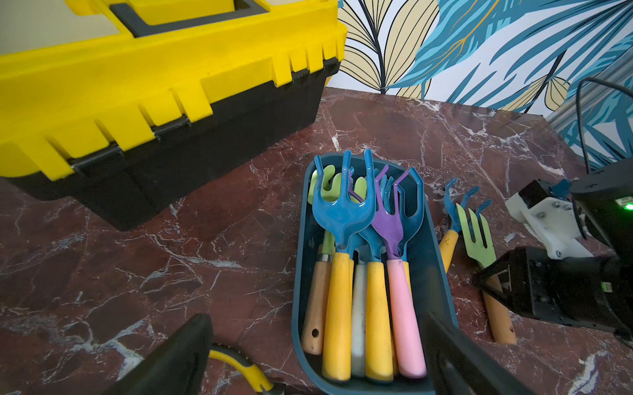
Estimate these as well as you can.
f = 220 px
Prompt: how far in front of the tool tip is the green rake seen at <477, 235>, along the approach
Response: The remaining forward travel before the fingers are even with the green rake seen at <477, 235> is 8.5 in.

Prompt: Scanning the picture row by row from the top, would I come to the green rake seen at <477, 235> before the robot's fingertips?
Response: Yes.

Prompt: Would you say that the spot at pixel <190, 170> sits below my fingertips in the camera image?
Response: No.

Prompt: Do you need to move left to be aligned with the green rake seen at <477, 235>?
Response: No

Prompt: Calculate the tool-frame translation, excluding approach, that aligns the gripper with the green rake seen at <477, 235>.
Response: In gripper coordinates, pointing the fingers straight at the green rake seen at <477, 235> calls for a shift of 9.8 in right and 4.6 in down.

